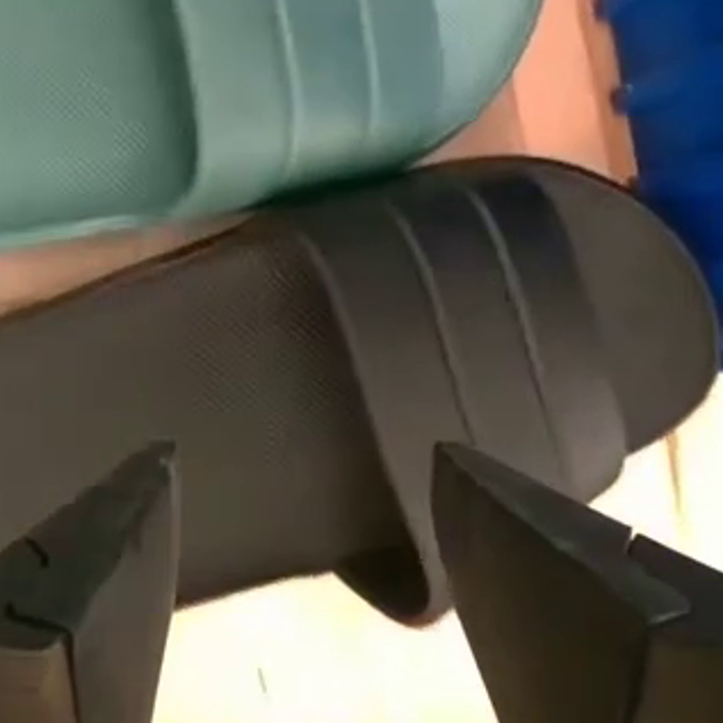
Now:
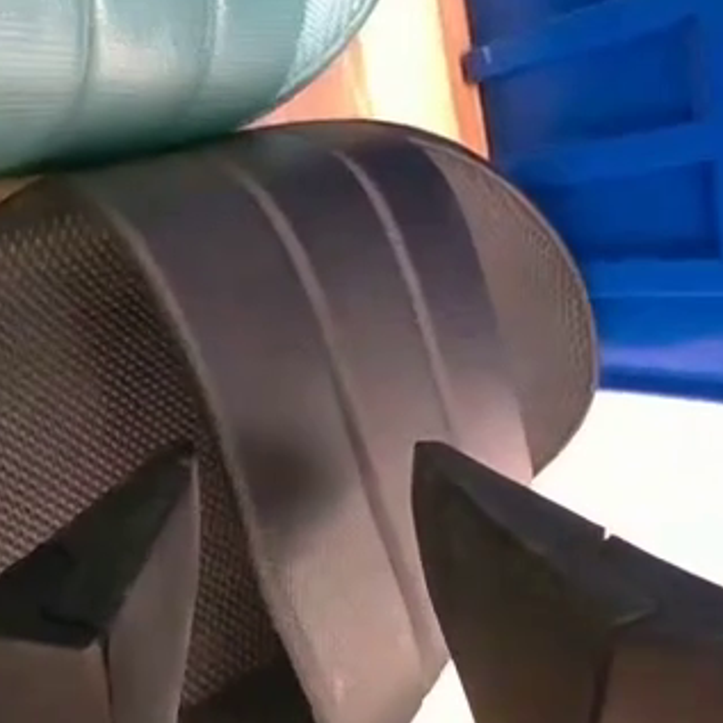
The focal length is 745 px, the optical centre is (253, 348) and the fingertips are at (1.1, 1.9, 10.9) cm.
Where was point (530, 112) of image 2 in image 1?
[670, 136]
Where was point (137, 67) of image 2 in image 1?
[323, 137]
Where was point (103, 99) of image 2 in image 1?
[302, 159]
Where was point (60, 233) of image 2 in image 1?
[271, 254]
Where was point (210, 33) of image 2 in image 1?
[370, 110]
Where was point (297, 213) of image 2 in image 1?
[428, 240]
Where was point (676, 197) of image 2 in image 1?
out of view
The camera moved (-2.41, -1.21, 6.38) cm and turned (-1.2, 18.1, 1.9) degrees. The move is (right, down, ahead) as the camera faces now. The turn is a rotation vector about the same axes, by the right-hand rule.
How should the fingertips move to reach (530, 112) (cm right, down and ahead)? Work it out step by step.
Same point in image 1: (670, 136)
Lens distortion: small
With the camera's turn undone = (670, 136) rotated by (1.2, -18.1, -1.9) degrees = (395, 135)
Shift in x = 395 - 530 = -135 px
Pixels from centre = 395 - 253 = 142 px
Depth = (focal length * move right - pixels from centre * move ahead) / shift = (745 * (-2.41) - 142 * 6.38) / (-135) = (-1795.45 - 905.96) / (-135) = -2701.41 / (-135) = 20.0 cm
Right of the camera = (x - centre x) * depth / focal length = (530 - 253) * 20.0 / 745 = 7.4 cm
Down from the camera = (y - centre y) * depth / focal length = (112 - 348) * 20.0 / 745 = -6.3 cm
Offset = (right, down, depth) - fingertips = (7.4, -6.3, 20.0) - (1.1, 1.9, 10.9) = (6.3, -8.2, 9.1) cm
Between the fingers? no
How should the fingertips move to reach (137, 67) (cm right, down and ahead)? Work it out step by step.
Same point in image 1: (323, 137)
Lens distortion: small
With the camera's turn undone = (323, 137) rotated by (1.2, -18.1, -1.9) degrees = (77, 117)
Shift in x = 77 - 137 = -60 px
Pixels from centre = 77 - 253 = -176 px
Depth = (focal length * move right - pixels from centre * move ahead) / shift = (745 * (-2.41) - (-176) * 6.38) / (-60) = (-1795.45 - (-1122.88)) / (-60) = -672.57 / (-60) = 11.2 cm
Right of the camera = (x - centre x) * depth / focal length = (137 - 253) * 11.2 / 745 = -1.7 cm
Down from the camera = (y - centre y) * depth / focal length = (67 - 348) * 11.2 / 745 = -4.2 cm
Offset = (right, down, depth) - fingertips = (-1.7, -4.2, 11.2) - (1.1, 1.9, 10.9) = (-2.8, -6.1, 0.3) cm
Between the fingers? no
